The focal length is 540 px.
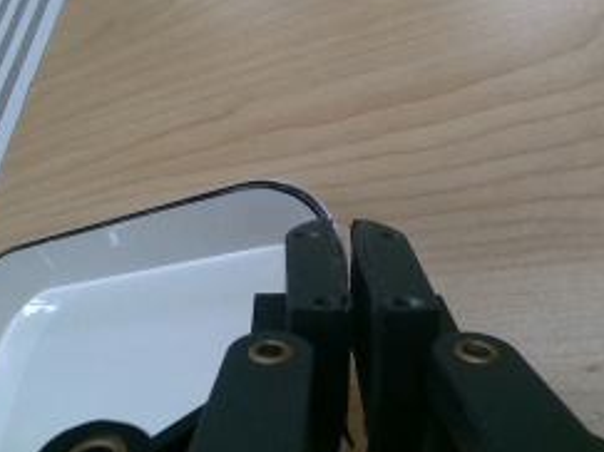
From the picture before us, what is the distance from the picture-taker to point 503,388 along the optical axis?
2.46 inches

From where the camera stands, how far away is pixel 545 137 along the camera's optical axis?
15.6 cm

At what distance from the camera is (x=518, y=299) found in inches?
5.38

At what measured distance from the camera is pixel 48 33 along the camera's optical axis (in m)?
0.327

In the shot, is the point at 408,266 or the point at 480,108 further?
the point at 480,108

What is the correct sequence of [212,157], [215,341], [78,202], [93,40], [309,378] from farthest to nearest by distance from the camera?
[93,40] → [78,202] → [212,157] → [215,341] → [309,378]

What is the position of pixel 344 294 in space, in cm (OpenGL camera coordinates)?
(0.6, -1.0, -7.9)

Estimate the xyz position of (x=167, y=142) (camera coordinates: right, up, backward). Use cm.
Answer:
(-5.6, 3.5, -22.6)

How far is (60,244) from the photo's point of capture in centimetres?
18.8

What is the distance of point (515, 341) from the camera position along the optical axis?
0.132 metres

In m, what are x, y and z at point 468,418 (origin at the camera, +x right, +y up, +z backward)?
(0.018, -0.021, -0.059)

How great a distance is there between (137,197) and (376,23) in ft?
0.381

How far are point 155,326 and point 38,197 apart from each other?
0.381ft

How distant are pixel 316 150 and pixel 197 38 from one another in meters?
0.106

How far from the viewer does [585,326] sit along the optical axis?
0.127 metres

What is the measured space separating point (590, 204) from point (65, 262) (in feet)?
0.550

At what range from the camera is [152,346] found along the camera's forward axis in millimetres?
167

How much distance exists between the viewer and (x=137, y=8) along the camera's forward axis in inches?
11.61

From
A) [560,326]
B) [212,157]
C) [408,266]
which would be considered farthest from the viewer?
[212,157]

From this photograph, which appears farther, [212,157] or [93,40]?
[93,40]

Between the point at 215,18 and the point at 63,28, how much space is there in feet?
0.397

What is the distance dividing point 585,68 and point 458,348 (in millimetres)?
127

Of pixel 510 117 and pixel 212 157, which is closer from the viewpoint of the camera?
pixel 510 117
